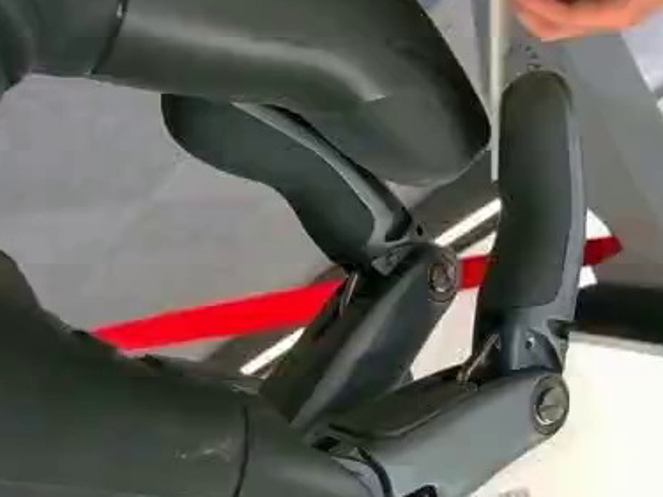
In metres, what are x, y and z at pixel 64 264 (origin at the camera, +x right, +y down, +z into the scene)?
(-0.955, 0.053, 3.068)

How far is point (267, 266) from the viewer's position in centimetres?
392.3

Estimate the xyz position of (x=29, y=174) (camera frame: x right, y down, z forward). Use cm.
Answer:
(-80.8, -20.8, 229.0)

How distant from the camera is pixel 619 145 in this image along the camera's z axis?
113.6 cm

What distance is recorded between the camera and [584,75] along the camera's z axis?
46.64 inches

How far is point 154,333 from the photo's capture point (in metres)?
0.886

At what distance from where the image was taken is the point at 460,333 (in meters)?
3.570

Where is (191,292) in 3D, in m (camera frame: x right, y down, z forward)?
(-0.652, 0.210, 3.948)

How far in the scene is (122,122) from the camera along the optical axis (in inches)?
84.93

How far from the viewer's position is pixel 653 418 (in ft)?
10.427

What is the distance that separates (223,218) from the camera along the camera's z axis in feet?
10.152

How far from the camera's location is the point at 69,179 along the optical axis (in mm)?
2395
